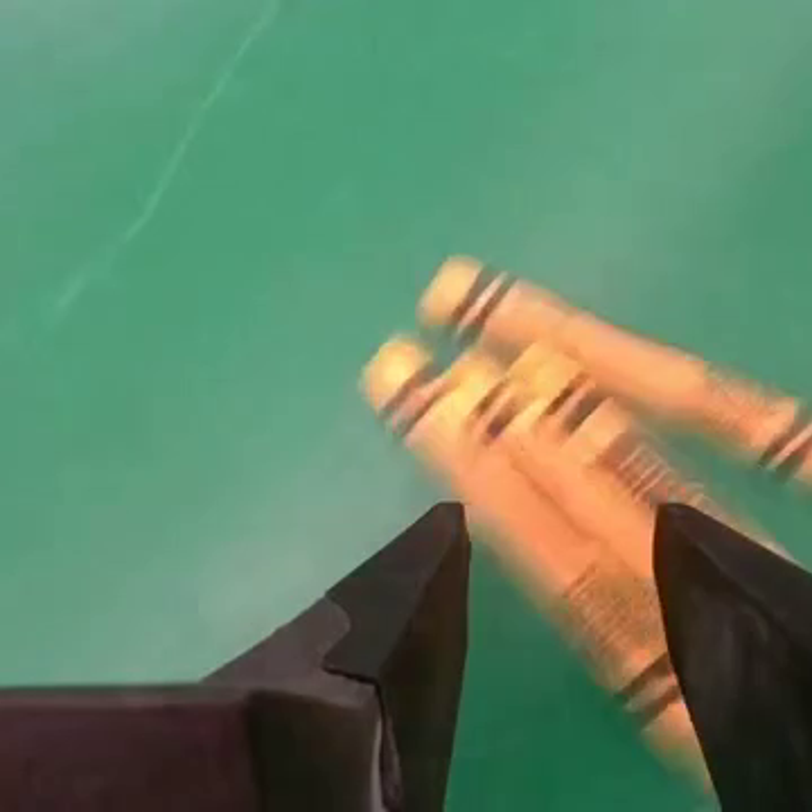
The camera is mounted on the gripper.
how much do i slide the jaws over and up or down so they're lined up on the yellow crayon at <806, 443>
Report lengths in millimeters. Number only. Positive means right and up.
50, 2

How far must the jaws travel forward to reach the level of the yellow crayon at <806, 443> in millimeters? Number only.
35

